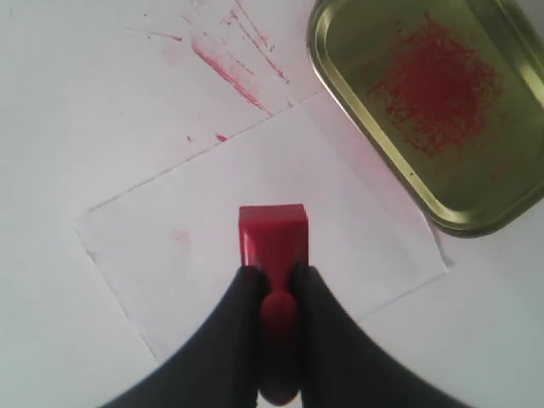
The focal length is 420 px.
**Question:** How much distance separates the camera from the point at (x=270, y=371)? Answer in a sentence.
**Answer:** The point at (x=270, y=371) lies at roughly 10.1 cm from the camera.

**Question:** What is the depth value of the red stamp? Answer in a sentence.
**Answer:** The depth of the red stamp is 11.2 cm.

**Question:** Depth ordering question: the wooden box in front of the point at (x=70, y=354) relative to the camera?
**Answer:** I don't see any wooden box in this image.

